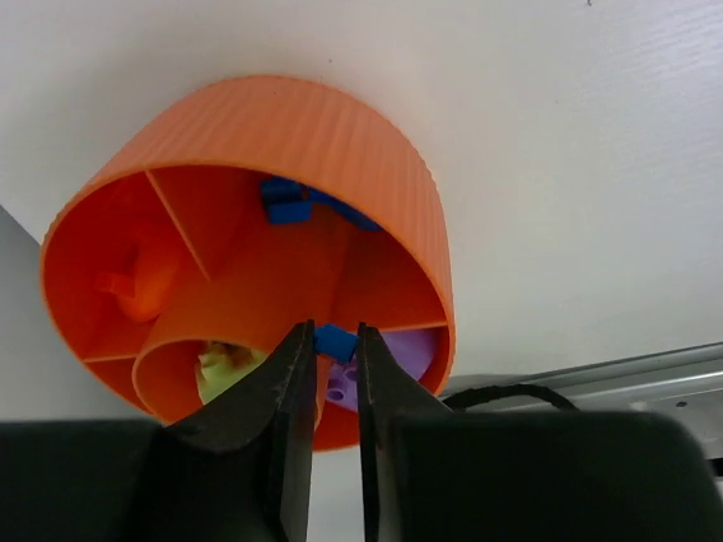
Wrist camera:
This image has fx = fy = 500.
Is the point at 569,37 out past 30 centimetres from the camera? No.
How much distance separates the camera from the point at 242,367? Roughly 15.1 centimetres.
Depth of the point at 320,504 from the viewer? Roughly 43.3 centimetres.
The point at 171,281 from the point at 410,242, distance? Roughly 10.3 centimetres.
